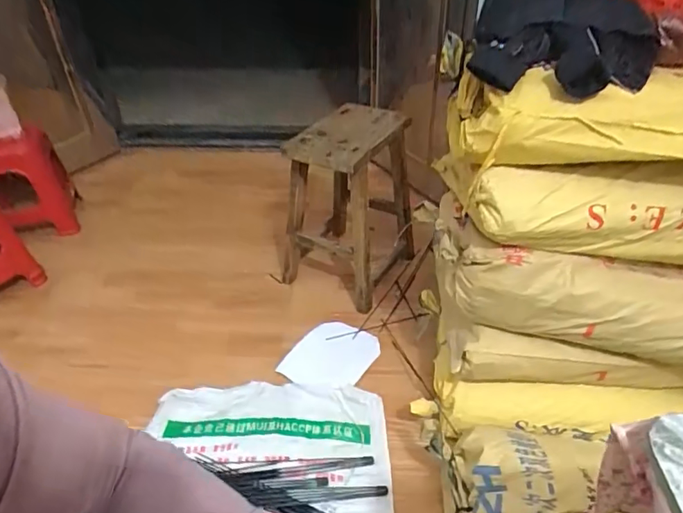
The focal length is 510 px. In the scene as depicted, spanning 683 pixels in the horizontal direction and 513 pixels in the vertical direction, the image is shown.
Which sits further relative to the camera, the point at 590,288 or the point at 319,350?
the point at 319,350

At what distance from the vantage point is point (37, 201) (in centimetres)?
228.0

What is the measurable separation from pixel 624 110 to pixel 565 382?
0.597m

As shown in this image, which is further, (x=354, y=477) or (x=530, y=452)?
(x=354, y=477)

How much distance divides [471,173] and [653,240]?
0.383 meters

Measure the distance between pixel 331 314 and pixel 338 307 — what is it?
0.179ft

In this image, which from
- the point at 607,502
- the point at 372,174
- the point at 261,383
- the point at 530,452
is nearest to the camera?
the point at 607,502

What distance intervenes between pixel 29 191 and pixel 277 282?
1.214m

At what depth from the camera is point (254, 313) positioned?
1.774m

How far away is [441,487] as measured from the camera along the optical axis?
110.6 cm

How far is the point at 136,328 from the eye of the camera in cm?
179.9

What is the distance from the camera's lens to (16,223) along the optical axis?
82.87 inches

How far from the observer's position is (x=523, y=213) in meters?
0.960

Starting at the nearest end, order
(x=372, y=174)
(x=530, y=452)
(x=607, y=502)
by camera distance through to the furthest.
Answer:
1. (x=607, y=502)
2. (x=530, y=452)
3. (x=372, y=174)

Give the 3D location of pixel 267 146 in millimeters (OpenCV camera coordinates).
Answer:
(-399, -592, 2864)

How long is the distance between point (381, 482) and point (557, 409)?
1.455ft

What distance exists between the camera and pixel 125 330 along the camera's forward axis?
181.9 cm

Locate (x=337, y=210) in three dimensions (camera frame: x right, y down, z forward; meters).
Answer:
(-0.012, -0.144, 1.686)

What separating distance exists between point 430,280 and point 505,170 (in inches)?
39.55

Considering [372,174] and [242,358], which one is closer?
[242,358]

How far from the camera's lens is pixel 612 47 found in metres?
0.945

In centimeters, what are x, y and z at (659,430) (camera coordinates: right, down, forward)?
(23.1, 12.6, 35.2)

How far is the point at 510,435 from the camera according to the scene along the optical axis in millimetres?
993
